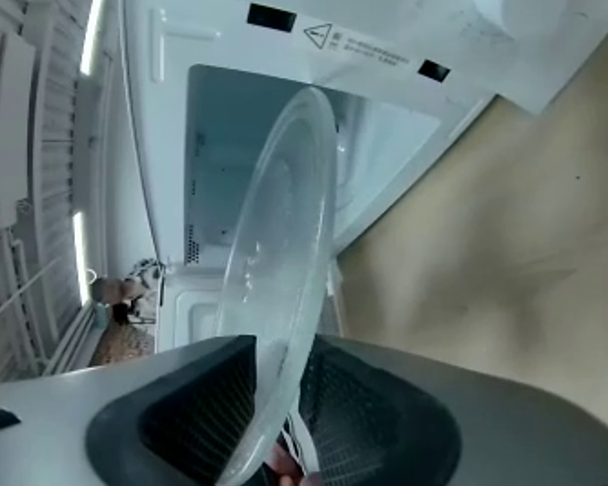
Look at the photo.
Input: depth from camera for the spot at pixel x=35, y=172
[centimeters] Return JSON.
Output: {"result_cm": 211.9}
Input: depth from camera for the spot at pixel x=450, y=28
[centimeters] Return JSON.
Output: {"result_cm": 8.4}
Input: depth from camera for the spot at pixel x=111, y=186
[centimeters] Return JSON.
Output: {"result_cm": 355.4}
Input: depth from camera for the spot at pixel x=44, y=312
[centimeters] Return JSON.
Output: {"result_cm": 253.5}
Input: depth from camera for the spot at pixel x=501, y=175
[centimeters] Return JSON.
Output: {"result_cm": 18.3}
